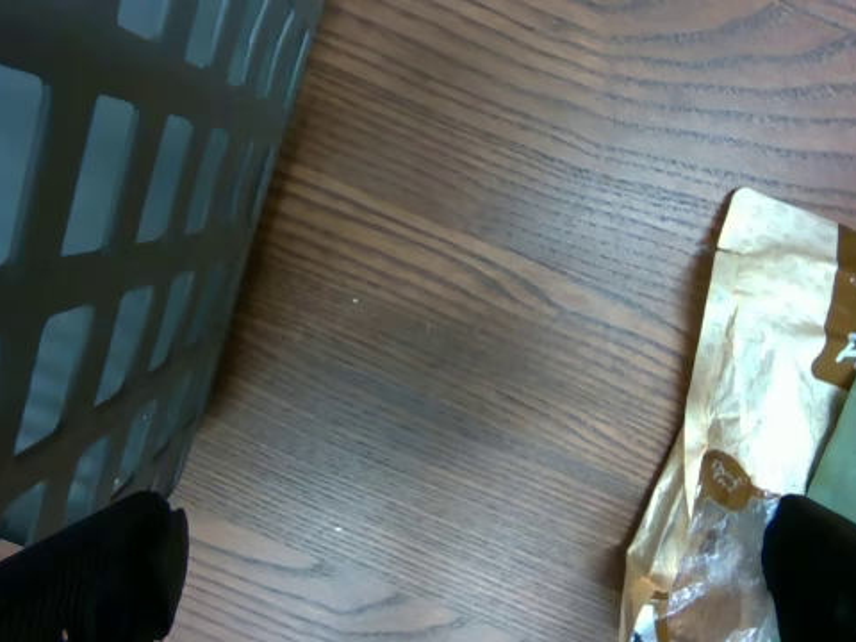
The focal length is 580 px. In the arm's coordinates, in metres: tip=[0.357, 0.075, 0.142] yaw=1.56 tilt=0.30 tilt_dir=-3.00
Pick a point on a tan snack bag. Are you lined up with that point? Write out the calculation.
Tan snack bag: pixel (815, 284)
Going straight down, the gripper lands at: (469, 344)
Error right in the picture ≈ 0.130 m
Error up in the picture ≈ 0.028 m
Picture right, in the arm's axes = (cos(yaw), sin(yaw)) = (cos(1.56), sin(1.56)) = (0.011, 1.000)
Picture up, in the arm's axes = (-sin(yaw), cos(yaw)) = (-1.000, 0.011)
Move = error right × picture right + error up × picture up = 0.130 × (0.011, 1.000) + 0.028 × (-1.000, 0.011) = (-0.027, 0.130) m
Goal = tip + move = (0.357, 0.075) + (-0.027, 0.130) = (0.330, 0.205) m
Distance to move = √((-0.027)² + 0.130²) = 0.133 m
Lined up (within 0.02 m)? 0.133 ≥ 0.02, so no
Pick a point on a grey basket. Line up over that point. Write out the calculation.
Grey basket: pixel (86, 115)
Going straight down, the gripper lands at: (469, 344)
Error right in the picture ≈ -0.066 m
Error up in the picture ≈ 0.067 m
Picture right, in the arm's axes = (cos(yaw), sin(yaw)) = (cos(1.56), sin(1.56)) = (0.011, 1.000)
Picture up, in the arm's axes = (-sin(yaw), cos(yaw)) = (-1.000, 0.011)
Move = error right × picture right + error up × picture up = -0.066 × (0.011, 1.000) + 0.067 × (-1.000, 0.011) = (-0.068, -0.065) m
Goal = tip + move = (0.357, 0.075) + (-0.068, -0.065) = (0.289, 0.010) m
Distance to move = √((-0.068)² + (-0.065)²) = 0.094 m
Lined up already (within 0.02 m)? 0.094 ≥ 0.02, so no
